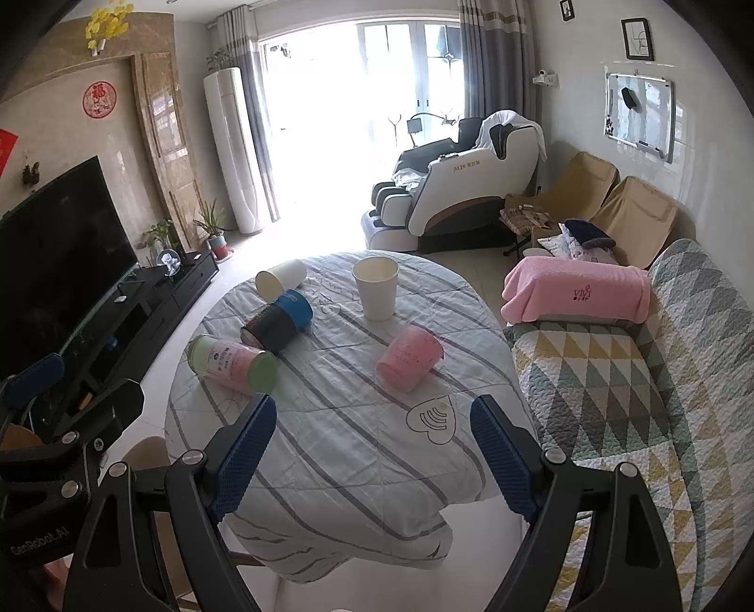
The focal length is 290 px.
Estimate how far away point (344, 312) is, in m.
0.498
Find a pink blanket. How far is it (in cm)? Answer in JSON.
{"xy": [575, 292], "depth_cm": 79.9}
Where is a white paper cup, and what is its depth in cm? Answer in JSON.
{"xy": [376, 290], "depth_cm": 42.9}
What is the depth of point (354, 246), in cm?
219.8
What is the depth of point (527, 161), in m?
1.602
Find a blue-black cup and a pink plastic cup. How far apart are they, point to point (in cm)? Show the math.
Blue-black cup: at (278, 325), depth: about 42.0 cm
Pink plastic cup: at (408, 358), depth: about 34.6 cm
Gap in the image plane: about 18.7 cm
Depth gap = 42.0 - 34.6 = 7.4 cm
Straight-line distance = sqrt(gap in the image plane^2 + depth gap^2) = sqrt(18.7^2 + 7.4^2) = 20.1 cm
